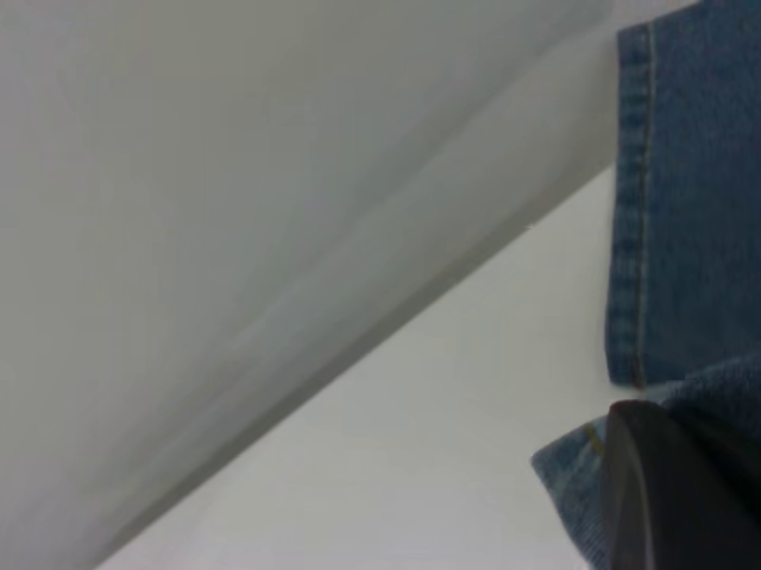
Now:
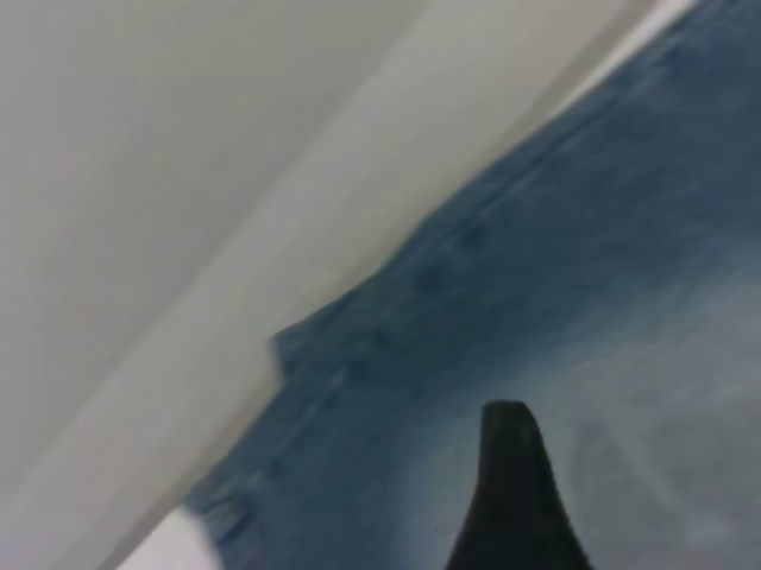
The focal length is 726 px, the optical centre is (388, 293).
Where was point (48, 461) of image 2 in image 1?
[401, 194]
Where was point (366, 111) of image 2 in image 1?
out of view
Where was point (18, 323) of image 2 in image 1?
[406, 66]
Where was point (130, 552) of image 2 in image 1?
[483, 265]
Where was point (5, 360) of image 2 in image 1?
[386, 99]
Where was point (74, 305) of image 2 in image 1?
[455, 56]
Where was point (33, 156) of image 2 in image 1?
out of view
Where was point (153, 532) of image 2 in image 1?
[507, 250]
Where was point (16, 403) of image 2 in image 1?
[384, 140]
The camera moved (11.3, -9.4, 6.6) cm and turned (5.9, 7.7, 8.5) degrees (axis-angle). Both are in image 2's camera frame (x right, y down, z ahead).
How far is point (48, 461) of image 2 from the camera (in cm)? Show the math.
Same point in image 1: (401, 194)
Lens distortion: small
Without the rotation = (401, 194) rotated by (-5.9, -7.7, -8.5) degrees = (294, 275)
Shift in x = 294 − 48 = 246 px
Pixels from centre = 294 − 388 = -94 px
Depth = (focal length × move right − pixels from centre × move ahead) / shift = (726 × 11.3 − (-94) × 6.6) / 246 = (8203.8 − (-620.4)) / 246 = 8824.2 / 246 = 35.9 cm
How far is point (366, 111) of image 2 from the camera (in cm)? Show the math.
Same point in image 1: out of view, so can't triangulate
Depth ≈ 31.4 cm
